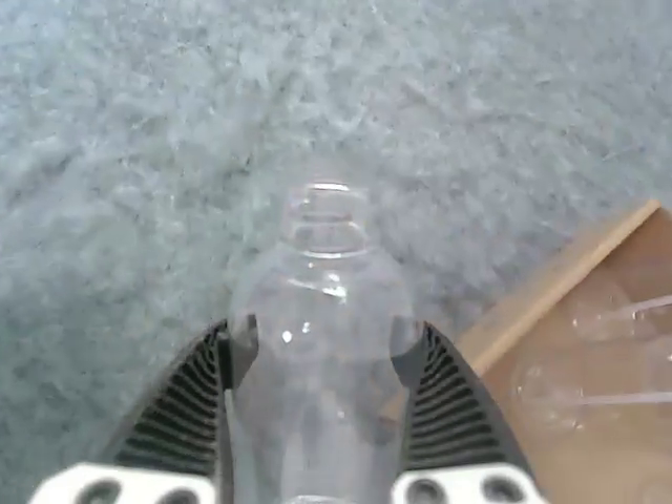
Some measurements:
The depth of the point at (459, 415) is 10 centimeters.
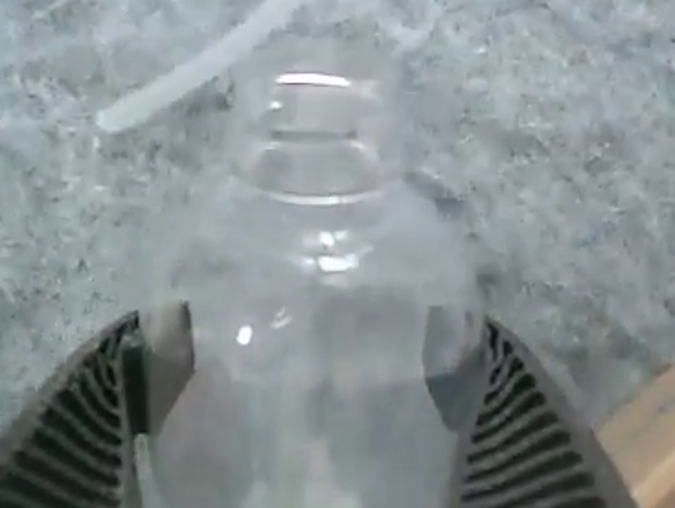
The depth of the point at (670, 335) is 23 centimeters.
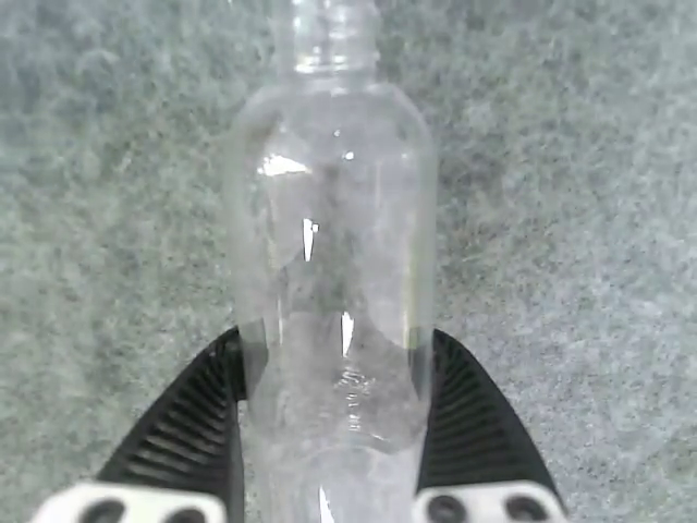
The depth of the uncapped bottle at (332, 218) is 12 centimeters.
